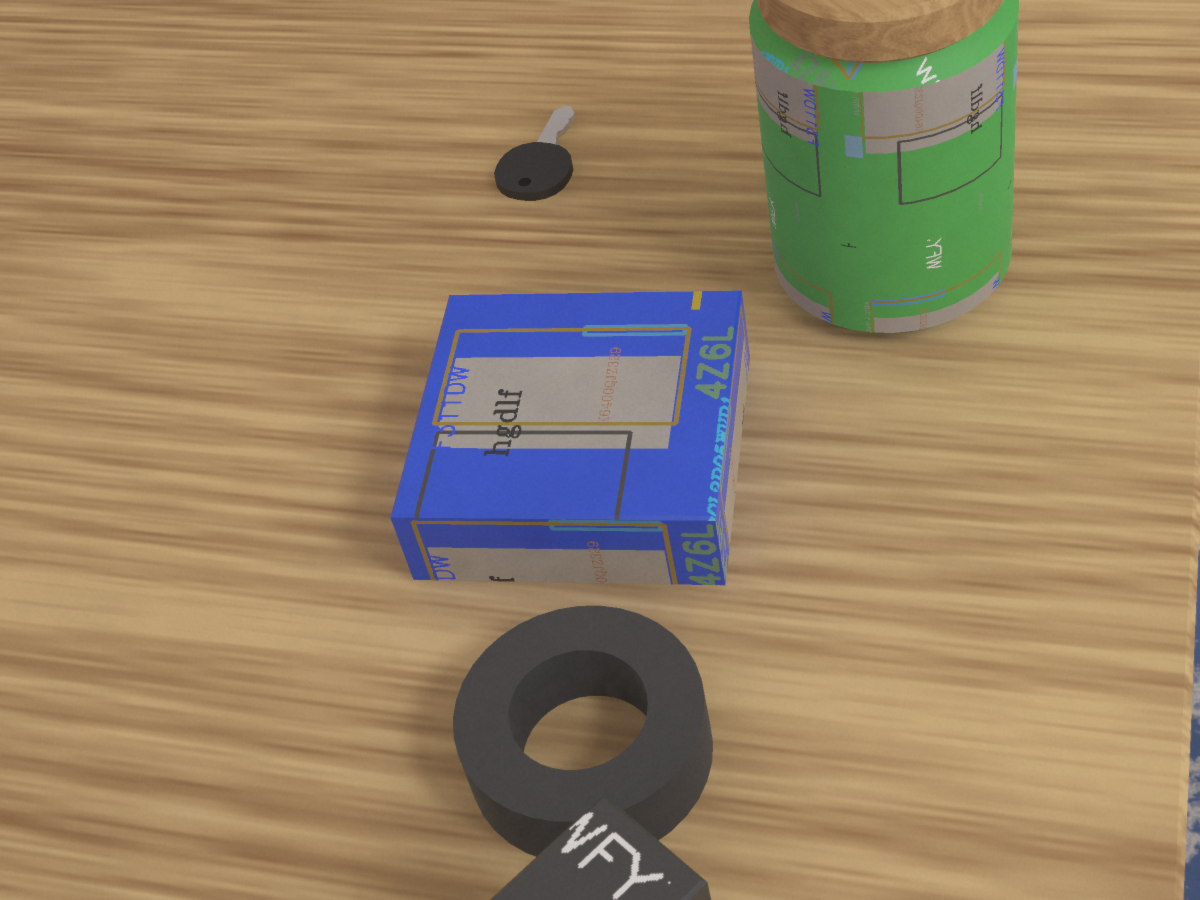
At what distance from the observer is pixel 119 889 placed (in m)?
0.416

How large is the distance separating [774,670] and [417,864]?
95 mm

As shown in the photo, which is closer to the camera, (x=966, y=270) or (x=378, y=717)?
(x=378, y=717)

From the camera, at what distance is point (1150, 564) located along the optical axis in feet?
1.420

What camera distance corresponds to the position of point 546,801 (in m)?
0.392

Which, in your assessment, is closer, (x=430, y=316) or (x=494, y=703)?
(x=494, y=703)

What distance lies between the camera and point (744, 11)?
605 millimetres

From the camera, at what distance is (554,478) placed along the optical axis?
0.443 meters

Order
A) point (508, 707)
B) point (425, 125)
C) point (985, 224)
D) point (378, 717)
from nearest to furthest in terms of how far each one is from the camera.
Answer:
point (508, 707)
point (378, 717)
point (985, 224)
point (425, 125)

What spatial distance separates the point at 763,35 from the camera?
1.462 ft

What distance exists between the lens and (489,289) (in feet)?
1.746

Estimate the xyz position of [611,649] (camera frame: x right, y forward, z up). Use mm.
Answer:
(3, 416, -46)

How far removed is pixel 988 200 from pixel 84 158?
0.309m

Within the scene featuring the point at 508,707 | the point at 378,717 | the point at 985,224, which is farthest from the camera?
the point at 985,224

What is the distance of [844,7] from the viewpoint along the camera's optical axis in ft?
1.373

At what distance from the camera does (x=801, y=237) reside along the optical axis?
18.79 inches

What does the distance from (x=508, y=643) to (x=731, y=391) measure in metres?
0.089

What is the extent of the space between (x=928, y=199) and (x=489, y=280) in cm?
14.2

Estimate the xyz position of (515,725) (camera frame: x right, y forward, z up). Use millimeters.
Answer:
(-20, 416, -64)

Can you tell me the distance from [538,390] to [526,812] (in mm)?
119

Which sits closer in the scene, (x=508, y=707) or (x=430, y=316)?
(x=508, y=707)

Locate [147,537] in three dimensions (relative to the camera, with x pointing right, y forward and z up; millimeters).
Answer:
(-122, 487, -24)
